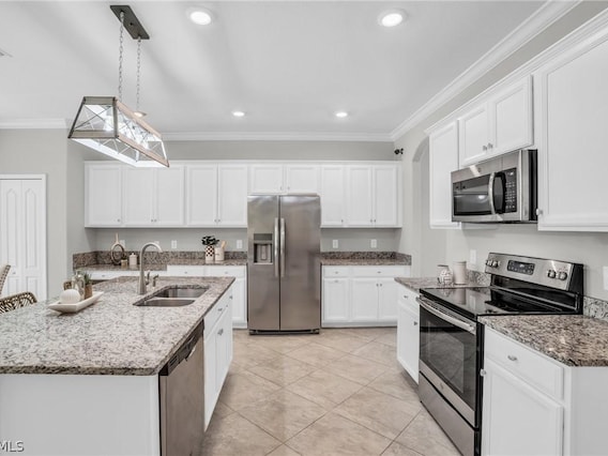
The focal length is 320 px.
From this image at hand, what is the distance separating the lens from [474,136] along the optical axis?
8.13ft

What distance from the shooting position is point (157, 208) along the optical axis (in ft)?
14.8

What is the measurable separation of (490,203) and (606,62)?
920 mm

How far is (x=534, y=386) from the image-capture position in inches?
57.2

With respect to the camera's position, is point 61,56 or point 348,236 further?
point 348,236

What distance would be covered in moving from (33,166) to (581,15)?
18.8 feet

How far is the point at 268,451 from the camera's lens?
6.57 ft

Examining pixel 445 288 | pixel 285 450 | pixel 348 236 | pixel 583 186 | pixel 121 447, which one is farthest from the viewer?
pixel 348 236

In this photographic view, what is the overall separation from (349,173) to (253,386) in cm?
308

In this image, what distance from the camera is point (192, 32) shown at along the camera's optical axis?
2240 mm

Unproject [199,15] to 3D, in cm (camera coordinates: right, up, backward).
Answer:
(-69, 139, -203)

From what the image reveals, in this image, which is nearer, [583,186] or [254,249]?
[583,186]

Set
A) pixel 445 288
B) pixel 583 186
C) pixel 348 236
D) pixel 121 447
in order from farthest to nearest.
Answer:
pixel 348 236
pixel 445 288
pixel 583 186
pixel 121 447

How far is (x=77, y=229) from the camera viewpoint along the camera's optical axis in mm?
4327

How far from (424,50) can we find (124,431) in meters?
3.06

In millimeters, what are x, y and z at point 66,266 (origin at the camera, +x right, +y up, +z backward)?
(-3214, -513, -4120)

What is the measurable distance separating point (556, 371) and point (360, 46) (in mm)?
2378

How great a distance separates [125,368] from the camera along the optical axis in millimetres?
1106

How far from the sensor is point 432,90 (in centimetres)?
334

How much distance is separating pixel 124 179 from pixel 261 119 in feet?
7.19

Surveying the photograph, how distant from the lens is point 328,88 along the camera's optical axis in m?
3.22

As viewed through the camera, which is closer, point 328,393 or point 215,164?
point 328,393

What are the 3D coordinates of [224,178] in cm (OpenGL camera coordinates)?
(-116, 72, -451)
